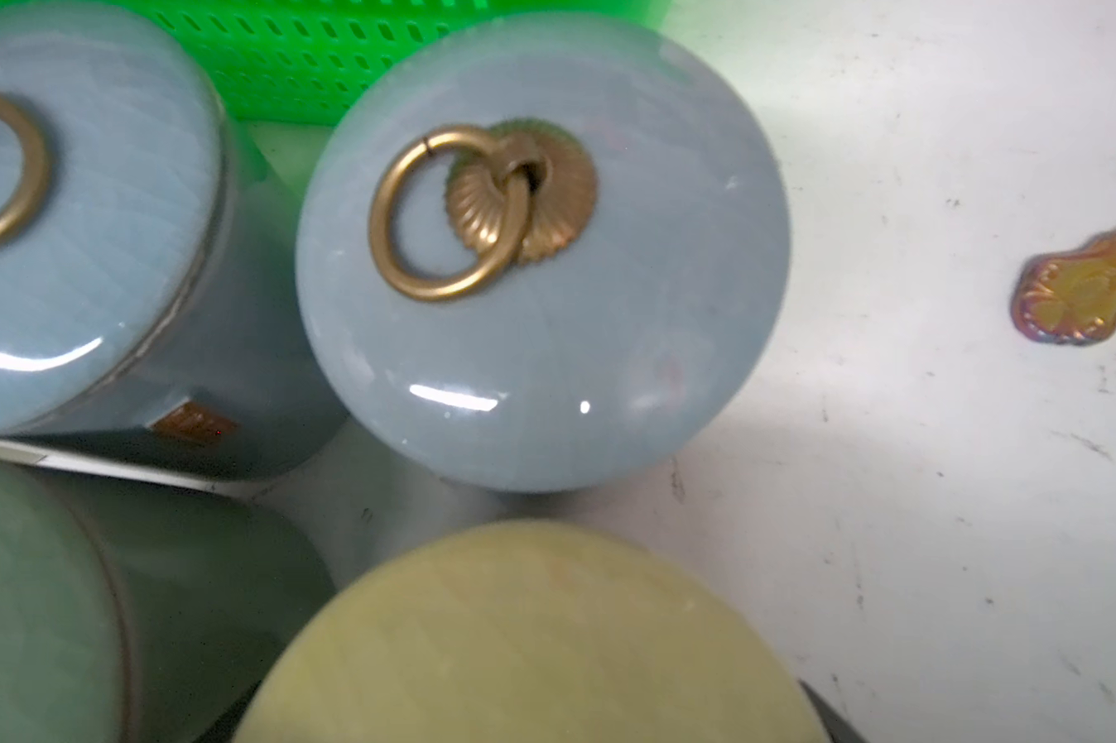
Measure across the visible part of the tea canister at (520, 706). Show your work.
Physical span ≈ 6.8 cm
Endpoints: (249, 706), (813, 706)
Span in the image = 813 - 249 = 564 px
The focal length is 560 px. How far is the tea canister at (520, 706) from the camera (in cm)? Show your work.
Distance from the camera = focal length * physical span / span in the image = 560 * 6.8 / 564 = 6.8 cm
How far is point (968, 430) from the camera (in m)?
0.159
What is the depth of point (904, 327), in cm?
16.7
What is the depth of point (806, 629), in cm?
14.9
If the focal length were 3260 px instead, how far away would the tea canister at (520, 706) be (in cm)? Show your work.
Distance from the camera = focal length * physical span / span in the image = 3260 * 6.8 / 564 = 39.3 cm
